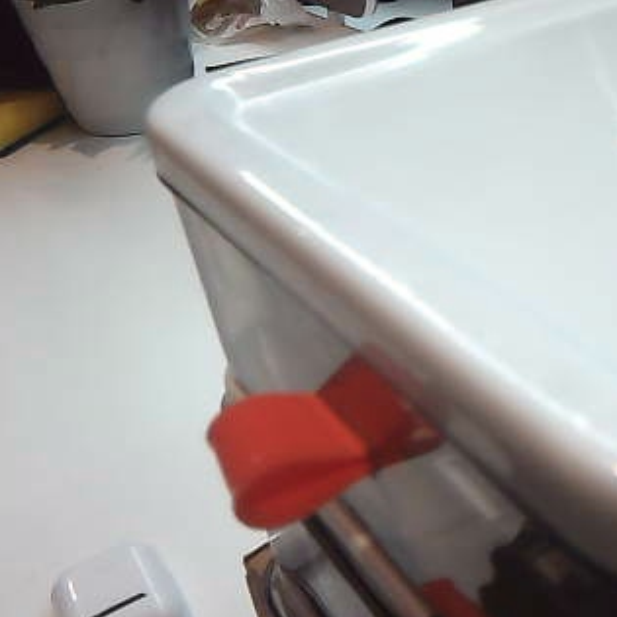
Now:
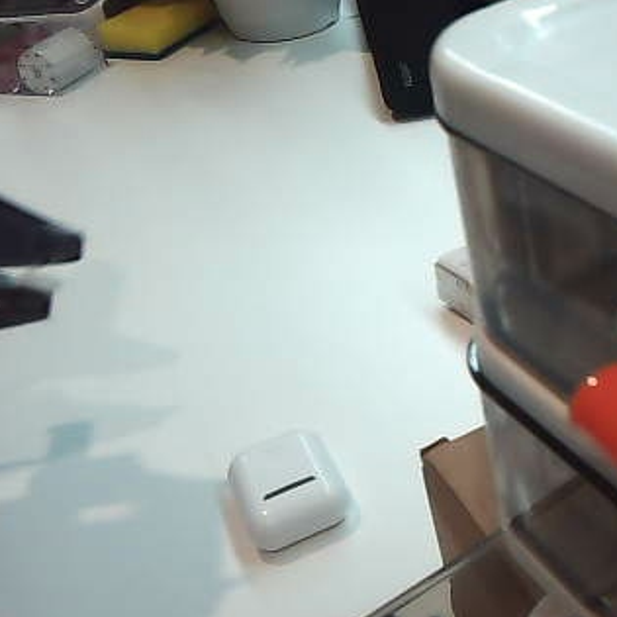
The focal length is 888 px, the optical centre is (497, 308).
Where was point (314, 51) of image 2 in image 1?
hidden
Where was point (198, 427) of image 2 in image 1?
[22, 547]
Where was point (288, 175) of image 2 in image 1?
[135, 270]
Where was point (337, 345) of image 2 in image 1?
[181, 446]
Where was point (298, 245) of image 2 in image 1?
[143, 343]
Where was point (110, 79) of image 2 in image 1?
out of view
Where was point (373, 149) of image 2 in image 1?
hidden
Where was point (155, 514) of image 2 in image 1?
out of view
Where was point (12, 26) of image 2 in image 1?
out of view
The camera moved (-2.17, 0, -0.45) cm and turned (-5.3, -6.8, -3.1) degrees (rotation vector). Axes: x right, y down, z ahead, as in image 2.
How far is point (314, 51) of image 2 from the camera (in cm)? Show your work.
Same point in image 1: hidden, so can't triangulate
Depth by eye ≈ 84.3 cm
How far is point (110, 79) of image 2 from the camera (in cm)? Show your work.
Same point in image 1: out of view, so can't triangulate
Depth by eye ≈ 84.2 cm
